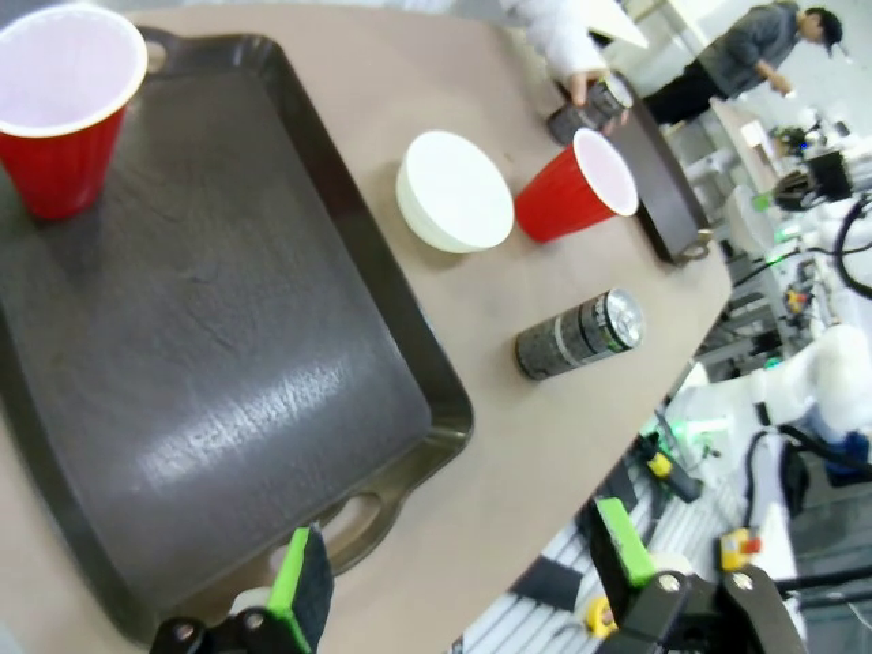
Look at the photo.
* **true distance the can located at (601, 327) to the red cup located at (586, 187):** 14.6 centimeters
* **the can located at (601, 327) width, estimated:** 5.0 centimeters
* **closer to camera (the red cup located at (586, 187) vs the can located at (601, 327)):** the can
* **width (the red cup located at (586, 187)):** 7.7 centimeters
